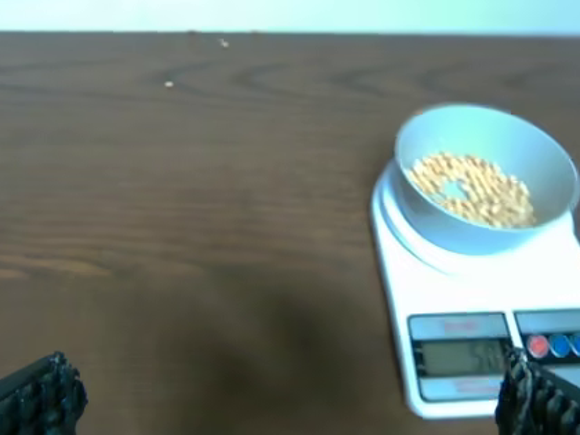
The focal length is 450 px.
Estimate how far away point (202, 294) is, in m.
0.319
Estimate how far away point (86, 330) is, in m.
0.299
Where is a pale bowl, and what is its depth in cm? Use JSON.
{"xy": [486, 176], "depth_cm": 33.9}
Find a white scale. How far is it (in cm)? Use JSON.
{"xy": [497, 326], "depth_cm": 29.2}
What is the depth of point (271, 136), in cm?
42.9
